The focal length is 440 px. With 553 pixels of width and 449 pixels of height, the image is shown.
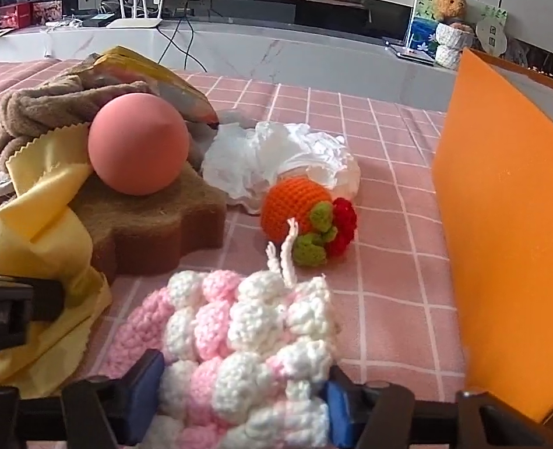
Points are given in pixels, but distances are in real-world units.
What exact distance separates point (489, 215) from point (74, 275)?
0.198 m

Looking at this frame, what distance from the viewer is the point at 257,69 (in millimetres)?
1485

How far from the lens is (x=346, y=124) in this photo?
445 mm

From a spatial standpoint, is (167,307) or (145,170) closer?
(167,307)

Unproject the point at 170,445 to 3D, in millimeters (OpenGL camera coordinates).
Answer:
(-29, -63, -110)

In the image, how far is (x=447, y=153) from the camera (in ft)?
1.020

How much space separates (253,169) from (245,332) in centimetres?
16.6

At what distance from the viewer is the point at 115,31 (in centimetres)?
143.4

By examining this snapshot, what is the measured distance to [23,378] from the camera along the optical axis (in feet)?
0.480

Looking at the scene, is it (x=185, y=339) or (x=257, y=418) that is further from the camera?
(x=185, y=339)

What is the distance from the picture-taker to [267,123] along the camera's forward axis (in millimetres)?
342

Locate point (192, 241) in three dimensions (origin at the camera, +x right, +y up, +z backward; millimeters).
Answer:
(-46, -9, -234)

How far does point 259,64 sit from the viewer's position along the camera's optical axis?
147.5 cm

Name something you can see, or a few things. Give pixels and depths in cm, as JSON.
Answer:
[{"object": "cloth", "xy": [37, 241], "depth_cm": 16.7}, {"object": "orange crochet fruit", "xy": [305, 218], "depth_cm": 22.7}]

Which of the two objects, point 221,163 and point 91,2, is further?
point 91,2

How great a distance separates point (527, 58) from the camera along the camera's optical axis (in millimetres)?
1535

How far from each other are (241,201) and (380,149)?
17.9cm

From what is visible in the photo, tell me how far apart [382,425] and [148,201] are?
170 mm
